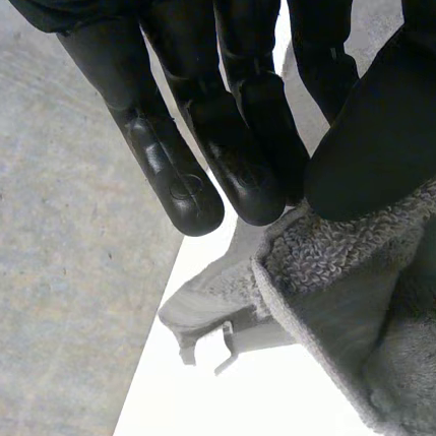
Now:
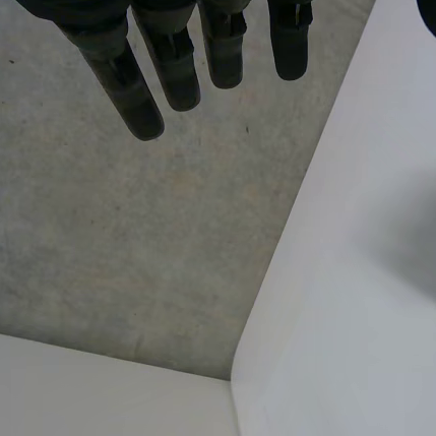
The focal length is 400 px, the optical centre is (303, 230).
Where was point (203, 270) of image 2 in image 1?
[70, 385]
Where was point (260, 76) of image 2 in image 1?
[120, 212]
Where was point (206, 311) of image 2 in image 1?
[74, 424]
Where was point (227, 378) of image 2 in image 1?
out of view
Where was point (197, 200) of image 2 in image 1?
[63, 322]
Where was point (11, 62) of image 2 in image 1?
out of view
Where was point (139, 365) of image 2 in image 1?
out of view
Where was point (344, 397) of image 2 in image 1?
out of view
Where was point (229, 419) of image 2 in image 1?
out of view
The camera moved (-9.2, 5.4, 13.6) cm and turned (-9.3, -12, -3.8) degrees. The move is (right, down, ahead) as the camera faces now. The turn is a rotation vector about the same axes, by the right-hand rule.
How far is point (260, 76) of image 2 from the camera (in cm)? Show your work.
Same point in image 1: (120, 212)
Lens distortion: small
With the camera's turn undone = (120, 212) rotated by (9.3, 12, 3.8) degrees = (215, 140)
Disparity in y = 140 - 76 = 64 px
Pixels from centre = 140 - 230 = -90 px
Depth = (focal length * move down - pixels from centre * move ahead) / disparity = (400 * 5.4 - (-90) * 13.6) / 64 = (2160 - (-1224)) / 64 = 3384 / 64 = 52.9 cm
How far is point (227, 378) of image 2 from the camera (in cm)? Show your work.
Same point in image 1: out of view, so can't triangulate
Depth by eye: about 60.1 cm
